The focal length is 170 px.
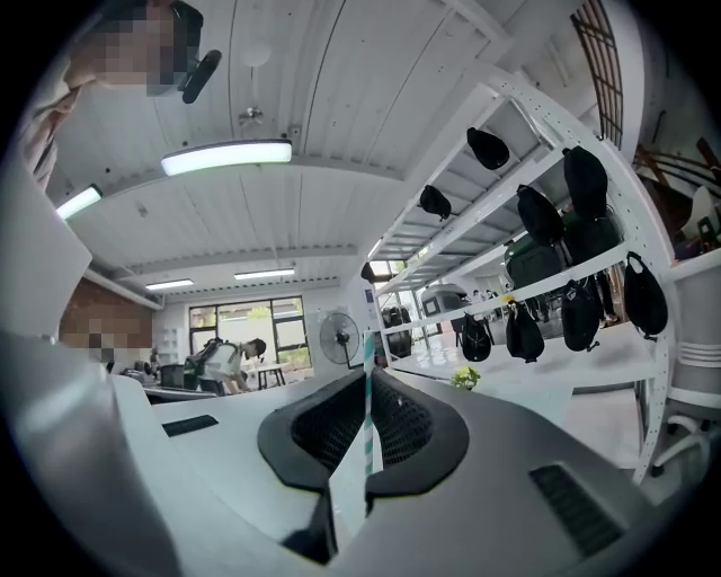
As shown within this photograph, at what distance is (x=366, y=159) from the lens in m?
1.73

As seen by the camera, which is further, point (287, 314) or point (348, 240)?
point (287, 314)

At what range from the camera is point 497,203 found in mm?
623

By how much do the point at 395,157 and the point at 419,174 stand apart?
358 millimetres

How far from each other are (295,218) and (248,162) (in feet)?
4.28

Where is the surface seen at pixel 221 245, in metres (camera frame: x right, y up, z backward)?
(-2.534, 0.734, -2.417)

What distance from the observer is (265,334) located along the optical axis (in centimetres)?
418.1

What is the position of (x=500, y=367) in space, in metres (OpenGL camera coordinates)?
(0.754, -0.454, -0.753)

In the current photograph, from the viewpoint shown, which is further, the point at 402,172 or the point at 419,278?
the point at 402,172

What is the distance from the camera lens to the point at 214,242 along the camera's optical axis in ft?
7.55

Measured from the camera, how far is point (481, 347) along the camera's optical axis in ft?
2.40

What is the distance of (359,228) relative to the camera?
303.2 cm

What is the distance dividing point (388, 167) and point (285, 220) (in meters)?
1.66

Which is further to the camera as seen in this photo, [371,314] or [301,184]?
[371,314]

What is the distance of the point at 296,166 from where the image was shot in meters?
1.43

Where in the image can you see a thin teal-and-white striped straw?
(366,396)

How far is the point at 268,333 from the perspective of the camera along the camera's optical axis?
4221 millimetres

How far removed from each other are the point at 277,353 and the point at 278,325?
0.77 m
